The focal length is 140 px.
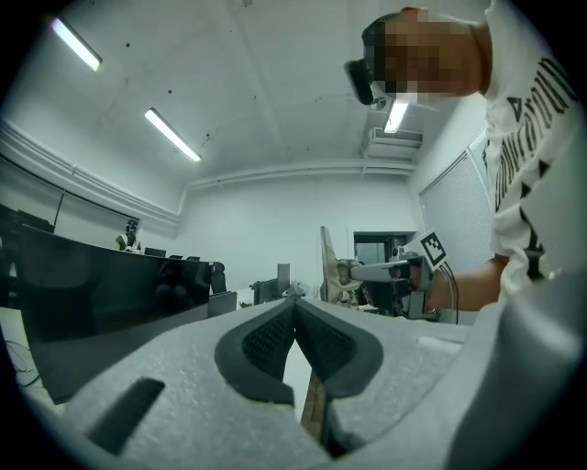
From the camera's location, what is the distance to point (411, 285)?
18.7cm

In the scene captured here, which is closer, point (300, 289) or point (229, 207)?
point (300, 289)

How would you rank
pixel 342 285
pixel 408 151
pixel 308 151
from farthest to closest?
pixel 308 151, pixel 408 151, pixel 342 285

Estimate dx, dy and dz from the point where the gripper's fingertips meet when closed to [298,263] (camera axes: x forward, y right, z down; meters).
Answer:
(2.234, 0.056, 0.461)

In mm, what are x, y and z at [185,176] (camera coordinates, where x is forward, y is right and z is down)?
(2843, -2781, -1467)

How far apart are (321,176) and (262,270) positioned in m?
2.131

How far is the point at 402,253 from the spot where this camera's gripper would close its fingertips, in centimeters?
25.4

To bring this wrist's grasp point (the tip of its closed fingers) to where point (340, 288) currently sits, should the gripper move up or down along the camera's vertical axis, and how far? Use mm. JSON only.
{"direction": "down", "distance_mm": 51}

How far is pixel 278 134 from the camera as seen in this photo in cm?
212.7

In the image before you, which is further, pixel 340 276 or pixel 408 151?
pixel 408 151

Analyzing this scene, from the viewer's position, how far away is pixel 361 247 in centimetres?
246.9

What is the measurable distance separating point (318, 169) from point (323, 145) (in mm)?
660

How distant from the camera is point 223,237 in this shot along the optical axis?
9.026 feet

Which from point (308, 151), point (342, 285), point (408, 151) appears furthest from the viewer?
point (308, 151)

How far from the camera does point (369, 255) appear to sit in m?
2.424

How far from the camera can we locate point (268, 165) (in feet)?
7.814

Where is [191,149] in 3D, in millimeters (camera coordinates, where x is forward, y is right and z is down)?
(1680, -1636, -1345)

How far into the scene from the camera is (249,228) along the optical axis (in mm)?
2674

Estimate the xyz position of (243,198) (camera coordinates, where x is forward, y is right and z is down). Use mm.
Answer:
(2850, -1113, -769)

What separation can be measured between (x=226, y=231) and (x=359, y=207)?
2.688 m

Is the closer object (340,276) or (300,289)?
(340,276)

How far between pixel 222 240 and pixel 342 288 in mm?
2981

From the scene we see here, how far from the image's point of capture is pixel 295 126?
207.5 centimetres

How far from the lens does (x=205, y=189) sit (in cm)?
317.6

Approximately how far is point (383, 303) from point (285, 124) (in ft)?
9.073

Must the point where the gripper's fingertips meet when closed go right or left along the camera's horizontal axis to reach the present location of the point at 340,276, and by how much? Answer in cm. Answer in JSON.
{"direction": "right", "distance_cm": 8.1}

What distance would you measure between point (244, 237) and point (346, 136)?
2.764m
